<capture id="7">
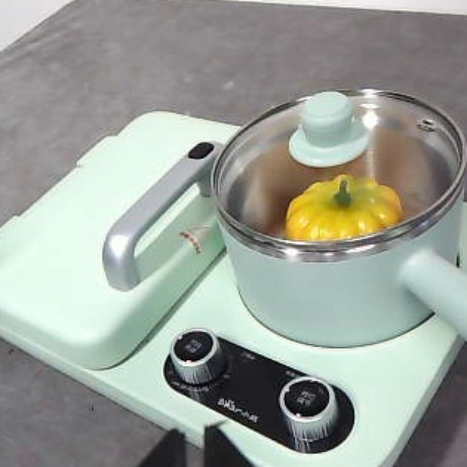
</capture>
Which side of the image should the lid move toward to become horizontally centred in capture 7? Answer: Left.
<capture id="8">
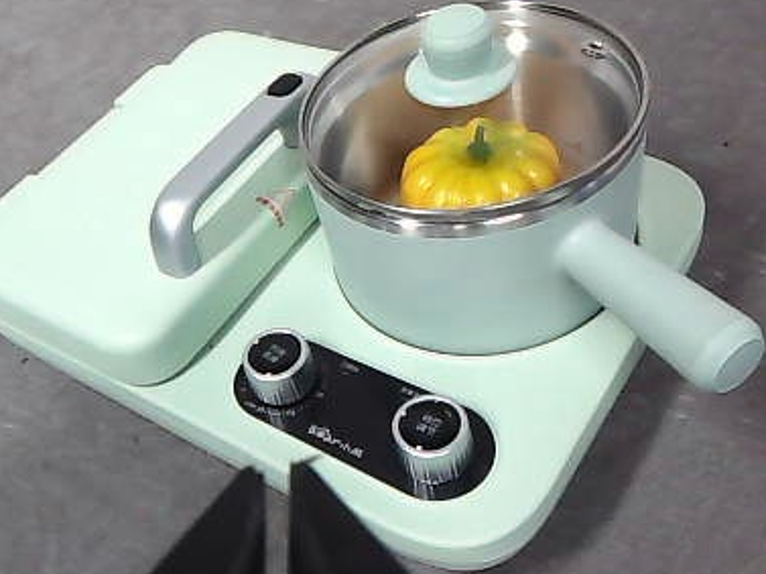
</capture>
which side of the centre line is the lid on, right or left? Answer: Right.
